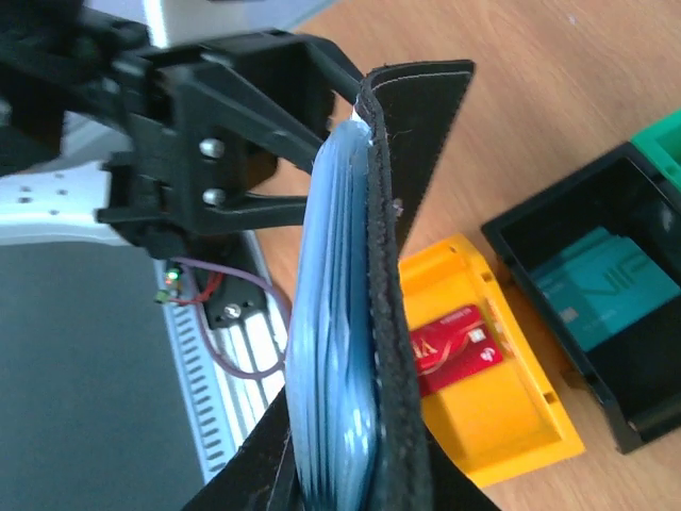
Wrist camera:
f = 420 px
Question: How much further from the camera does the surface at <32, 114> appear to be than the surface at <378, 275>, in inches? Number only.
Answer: 6.0

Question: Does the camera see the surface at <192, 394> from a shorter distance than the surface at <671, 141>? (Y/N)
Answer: N

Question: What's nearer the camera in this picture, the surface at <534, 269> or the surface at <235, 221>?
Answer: surface at <235, 221>

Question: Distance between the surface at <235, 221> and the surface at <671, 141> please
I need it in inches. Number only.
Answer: 12.5

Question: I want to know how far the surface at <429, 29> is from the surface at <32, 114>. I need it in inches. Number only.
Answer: 16.1

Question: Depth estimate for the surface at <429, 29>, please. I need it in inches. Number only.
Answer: 18.6

